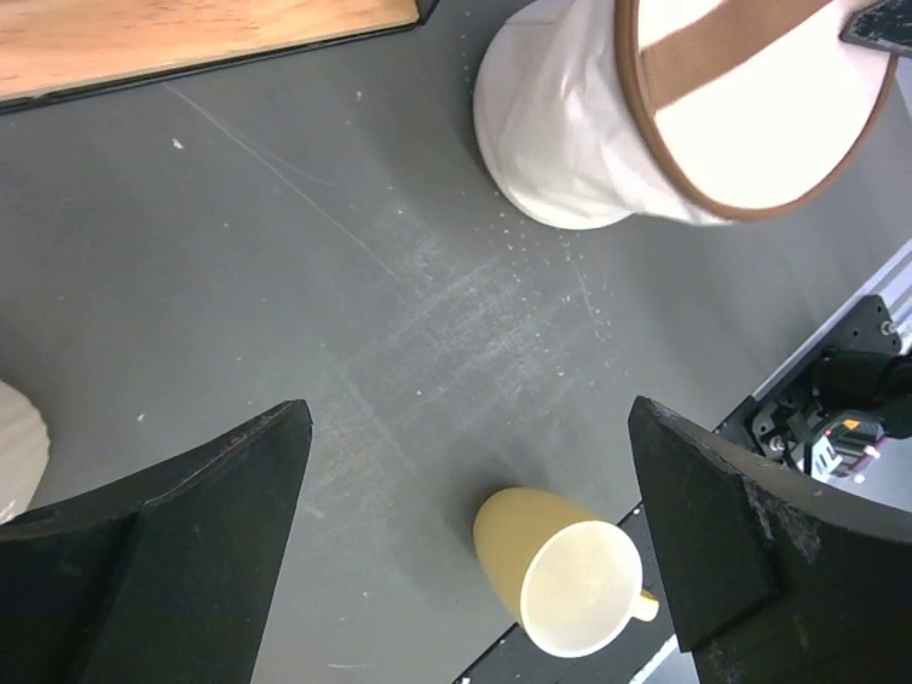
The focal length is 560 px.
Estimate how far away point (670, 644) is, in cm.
47.5
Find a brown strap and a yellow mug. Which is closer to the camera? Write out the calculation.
Brown strap: at (707, 49), depth ≈ 23.9 cm
Yellow mug: at (565, 570), depth ≈ 37.8 cm
Compare the depths: 23.9 < 37.8
Answer: brown strap
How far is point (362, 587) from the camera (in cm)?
37.9
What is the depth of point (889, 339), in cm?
54.4
